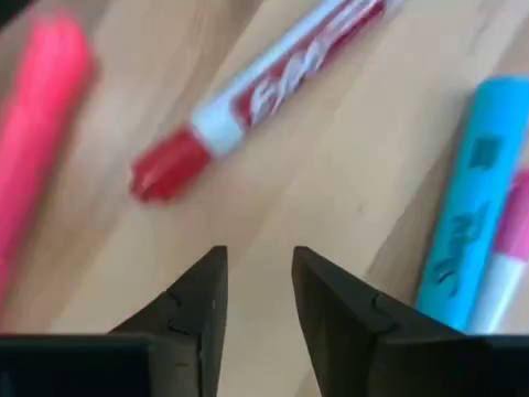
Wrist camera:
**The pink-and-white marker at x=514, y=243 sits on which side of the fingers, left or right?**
For the pink-and-white marker at x=514, y=243, it's right.

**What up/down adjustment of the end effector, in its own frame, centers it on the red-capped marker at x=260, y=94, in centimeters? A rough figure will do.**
It's 5 centimeters up.

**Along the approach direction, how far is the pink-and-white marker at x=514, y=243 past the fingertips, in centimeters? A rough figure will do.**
2 centimeters in the pointing direction.

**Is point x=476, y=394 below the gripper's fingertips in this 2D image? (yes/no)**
Yes.

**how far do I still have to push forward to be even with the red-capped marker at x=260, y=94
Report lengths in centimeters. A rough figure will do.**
Roughly 3 centimeters.

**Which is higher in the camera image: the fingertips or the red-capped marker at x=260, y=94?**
The red-capped marker at x=260, y=94 is higher in the camera image.

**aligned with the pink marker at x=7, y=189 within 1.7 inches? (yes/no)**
No.

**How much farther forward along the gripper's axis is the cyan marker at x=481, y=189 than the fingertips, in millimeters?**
The cyan marker at x=481, y=189 is 22 millimeters ahead.

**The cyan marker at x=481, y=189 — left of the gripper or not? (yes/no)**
No.

